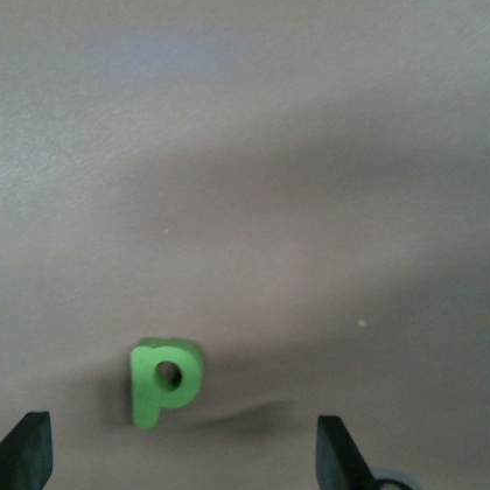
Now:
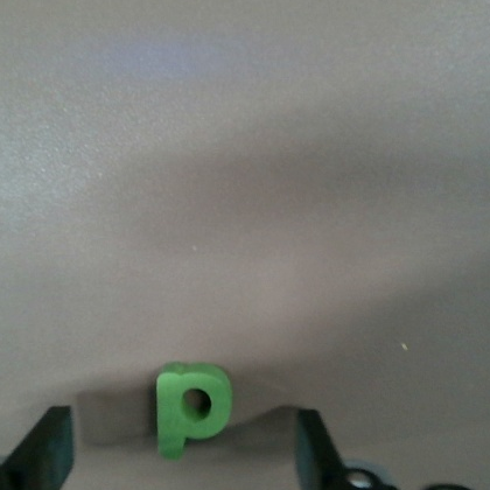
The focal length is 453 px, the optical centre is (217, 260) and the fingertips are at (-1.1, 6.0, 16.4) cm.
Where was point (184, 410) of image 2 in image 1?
[157, 382]
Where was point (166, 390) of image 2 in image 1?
[139, 363]
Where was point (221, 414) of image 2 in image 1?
[191, 385]
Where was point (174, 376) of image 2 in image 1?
[147, 349]
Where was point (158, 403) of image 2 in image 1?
[132, 376]
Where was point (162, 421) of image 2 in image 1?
[137, 393]
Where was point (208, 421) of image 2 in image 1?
[179, 392]
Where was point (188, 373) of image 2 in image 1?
[160, 347]
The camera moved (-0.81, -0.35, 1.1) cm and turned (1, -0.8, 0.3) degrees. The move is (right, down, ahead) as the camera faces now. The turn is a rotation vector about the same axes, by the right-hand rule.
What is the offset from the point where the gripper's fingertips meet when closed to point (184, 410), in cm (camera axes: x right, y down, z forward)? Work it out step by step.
Same point in image 1: (157, 382)
Lens distortion: small
Corrected for the turn = (157, 382) rotated by (-1, 0.8, -0.3) degrees = (164, 391)
Disparity in x = 164 − 184 = -20 px
Pixels from centre = 164 − 217 = -53 px
Depth = (focal length × move right − pixels from centre × move ahead) / disparity = (453 × (-0.81) − (-53) × 1.1) / (-20) = (-366.93 − (-58.3)) / (-20) = -308.63 / (-20) = 15.4 cm
Right of the camera = (x − centre x) × depth / focal length = (184 − 217) × 15.4 / 453 = -1.1 cm
Down from the camera = (y − centre y) × depth / focal length = (410 − 260) × 15.4 / 453 = 5.1 cm
Offset = (right, down, depth) − fingertips = (-1.1, 5.1, 15.4) − (-1.1, 6.0, 16.4) = (0.0, -0.9, -1.0) cm
If I closed now, would that point be between the fingertips? yes
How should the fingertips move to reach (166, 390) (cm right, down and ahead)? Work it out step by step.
Same point in image 1: (139, 363)
Lens distortion: small
Corrected for the turn = (139, 363) rotated by (-1, 0.8, -0.3) degrees = (146, 371)
Disparity in x = 146 − 166 = -20 px
Pixels from centre = 146 − 217 = -71 px
Depth = (focal length × move right − pixels from centre × move ahead) / disparity = (453 × (-0.81) − (-71) × 1.1) / (-20) = (-366.93 − (-78.1)) / (-20) = -288.83 / (-20) = 14.4 cm
Right of the camera = (x − centre x) × depth / focal length = (166 − 217) × 14.4 / 453 = -1.6 cm
Down from the camera = (y − centre y) × depth / focal length = (390 − 260) × 14.4 / 453 = 4.1 cm
Offset = (right, down, depth) − fingertips = (-1.6, 4.1, 14.4) − (-1.1, 6.0, 16.4) = (-0.5, -1.9, -2.0) cm
If I closed now, would that point be between the fingertips? no
